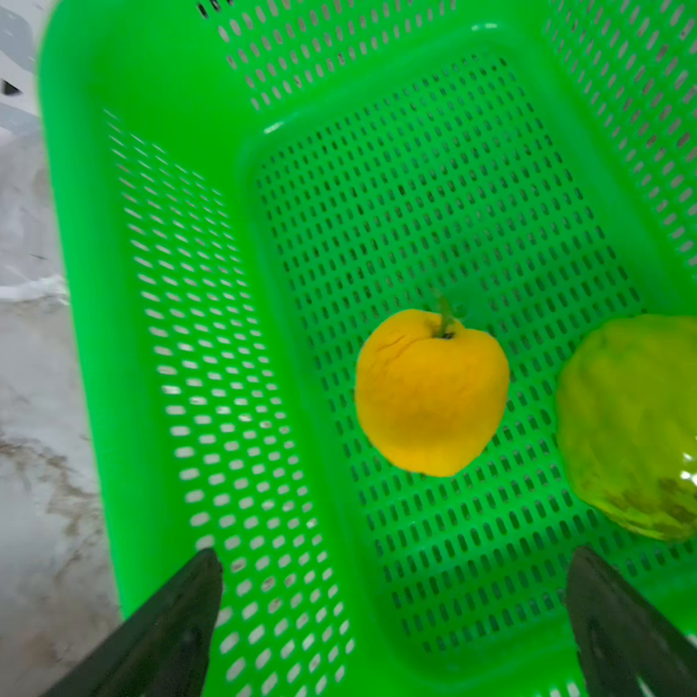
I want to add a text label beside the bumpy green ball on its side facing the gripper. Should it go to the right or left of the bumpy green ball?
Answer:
Left.
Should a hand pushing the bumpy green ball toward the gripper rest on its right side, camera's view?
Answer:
Yes.
